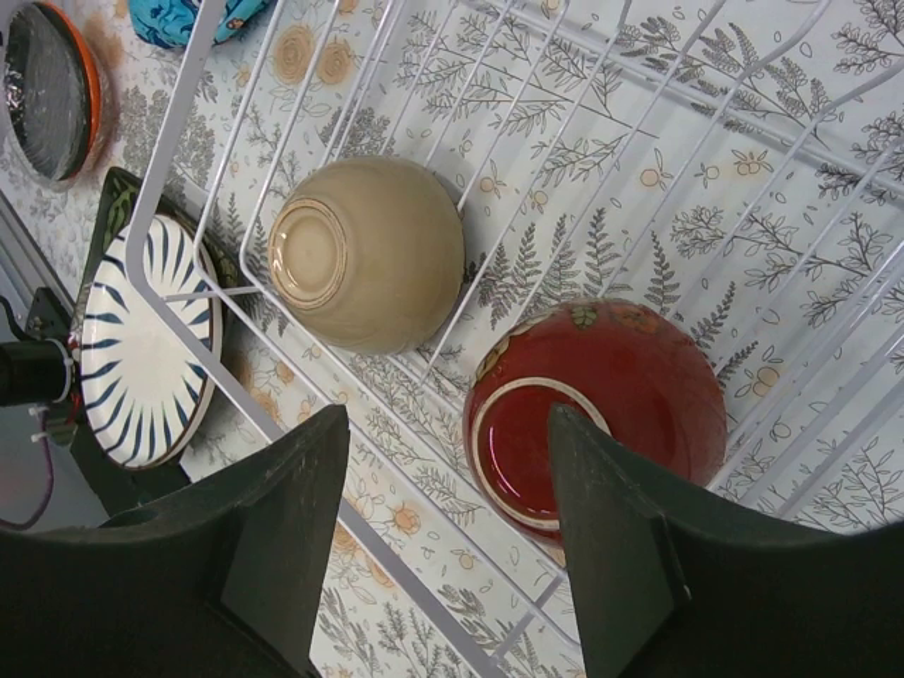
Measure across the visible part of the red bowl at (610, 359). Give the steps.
Real size ≈ 10.6 cm
Edge pixels: (469, 459), (708, 364)
Size in the image = √((708 - 469)² + (459 - 364)²) = 257 px
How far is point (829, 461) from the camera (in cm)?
23.0
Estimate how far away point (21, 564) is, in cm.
4.2
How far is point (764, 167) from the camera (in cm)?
23.9
